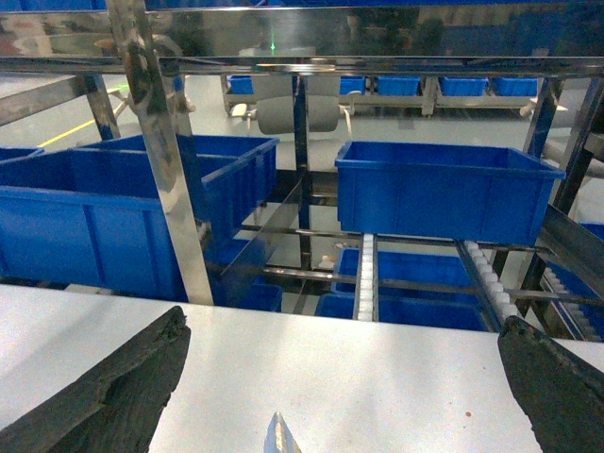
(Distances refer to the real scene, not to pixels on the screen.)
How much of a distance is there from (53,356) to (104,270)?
0.174 meters

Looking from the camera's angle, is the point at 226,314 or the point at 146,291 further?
the point at 146,291

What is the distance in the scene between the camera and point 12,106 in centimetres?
95.1

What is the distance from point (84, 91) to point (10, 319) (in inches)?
35.02

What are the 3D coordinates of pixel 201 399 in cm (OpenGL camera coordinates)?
(-11.5, -17.9, -40.3)

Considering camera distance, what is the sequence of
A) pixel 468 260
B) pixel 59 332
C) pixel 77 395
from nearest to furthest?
pixel 77 395 → pixel 59 332 → pixel 468 260

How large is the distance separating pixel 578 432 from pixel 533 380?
0.042ft

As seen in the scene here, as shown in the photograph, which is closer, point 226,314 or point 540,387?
point 540,387

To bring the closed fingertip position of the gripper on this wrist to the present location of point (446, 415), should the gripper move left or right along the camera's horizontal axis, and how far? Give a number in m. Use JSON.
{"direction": "right", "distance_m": 0.130}

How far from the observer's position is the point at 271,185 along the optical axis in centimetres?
112.0

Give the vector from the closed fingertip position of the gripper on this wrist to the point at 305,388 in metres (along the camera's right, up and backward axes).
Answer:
(-0.013, -0.147, -0.311)

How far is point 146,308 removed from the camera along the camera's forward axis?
0.514 m

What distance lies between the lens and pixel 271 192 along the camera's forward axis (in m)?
1.138

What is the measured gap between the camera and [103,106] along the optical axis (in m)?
1.172

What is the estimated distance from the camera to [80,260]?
0.606 m

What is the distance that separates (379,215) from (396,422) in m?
0.553

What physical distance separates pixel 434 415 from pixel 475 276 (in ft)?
1.426

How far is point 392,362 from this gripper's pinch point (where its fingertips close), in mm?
369

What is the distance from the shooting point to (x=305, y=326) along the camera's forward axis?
48.9 centimetres

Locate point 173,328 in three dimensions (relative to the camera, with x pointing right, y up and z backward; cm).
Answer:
(-3.2, -2.2, -8.8)

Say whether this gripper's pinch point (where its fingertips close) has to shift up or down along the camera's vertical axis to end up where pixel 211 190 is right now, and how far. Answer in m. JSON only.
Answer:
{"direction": "up", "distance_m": 0.102}

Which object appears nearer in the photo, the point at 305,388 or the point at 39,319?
the point at 305,388

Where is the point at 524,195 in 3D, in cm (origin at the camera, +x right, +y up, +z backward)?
(45.2, 7.9, -79.1)

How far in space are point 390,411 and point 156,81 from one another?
0.397 m

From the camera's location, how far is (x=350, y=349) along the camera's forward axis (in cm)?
45.4

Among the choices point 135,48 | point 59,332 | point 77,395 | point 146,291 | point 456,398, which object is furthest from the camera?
point 146,291

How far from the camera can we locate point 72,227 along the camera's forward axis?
582 millimetres
